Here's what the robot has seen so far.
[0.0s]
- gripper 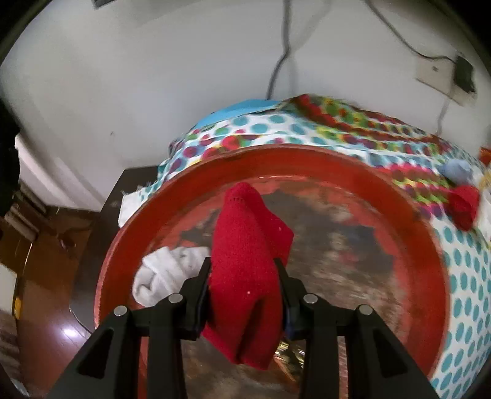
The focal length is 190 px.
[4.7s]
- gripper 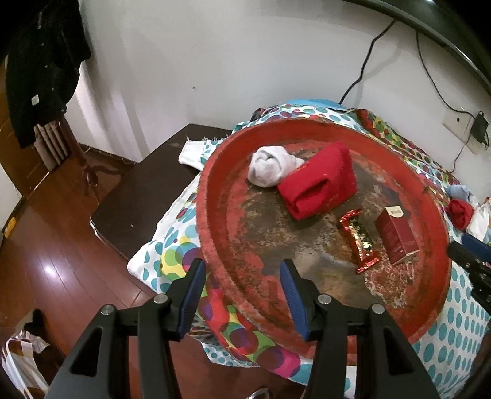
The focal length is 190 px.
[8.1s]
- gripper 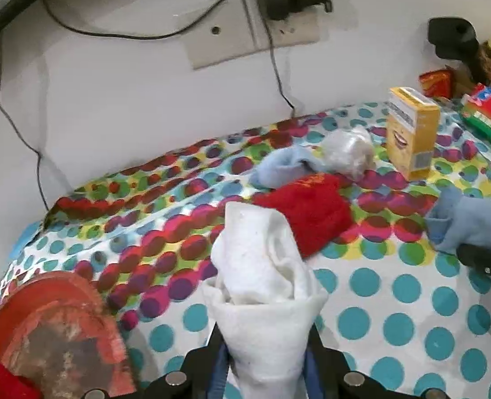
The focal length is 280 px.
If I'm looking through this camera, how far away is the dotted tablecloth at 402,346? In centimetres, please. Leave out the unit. 14.2
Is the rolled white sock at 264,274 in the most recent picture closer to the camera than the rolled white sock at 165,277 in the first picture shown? yes
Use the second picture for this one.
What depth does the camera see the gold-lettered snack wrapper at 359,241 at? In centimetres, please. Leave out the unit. 15.6
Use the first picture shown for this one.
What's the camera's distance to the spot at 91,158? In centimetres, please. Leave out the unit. 52.7
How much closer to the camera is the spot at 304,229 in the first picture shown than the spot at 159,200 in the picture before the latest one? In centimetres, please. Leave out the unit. 23.1
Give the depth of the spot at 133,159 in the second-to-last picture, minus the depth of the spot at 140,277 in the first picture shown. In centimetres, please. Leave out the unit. 94.3
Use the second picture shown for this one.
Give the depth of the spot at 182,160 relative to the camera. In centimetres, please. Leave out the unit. 48.0
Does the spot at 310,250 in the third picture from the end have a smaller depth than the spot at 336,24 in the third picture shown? yes
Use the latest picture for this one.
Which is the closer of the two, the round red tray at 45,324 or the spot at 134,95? round red tray at 45,324
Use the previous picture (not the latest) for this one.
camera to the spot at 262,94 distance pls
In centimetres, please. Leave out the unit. 44.9
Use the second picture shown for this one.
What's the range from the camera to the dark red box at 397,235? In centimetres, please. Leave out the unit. 14.8
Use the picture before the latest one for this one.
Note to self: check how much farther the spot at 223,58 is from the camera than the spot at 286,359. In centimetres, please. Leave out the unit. 28.9
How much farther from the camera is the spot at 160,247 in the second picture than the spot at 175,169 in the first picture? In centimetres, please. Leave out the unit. 5.9
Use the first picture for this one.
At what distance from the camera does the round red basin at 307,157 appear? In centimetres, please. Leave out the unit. 19.1
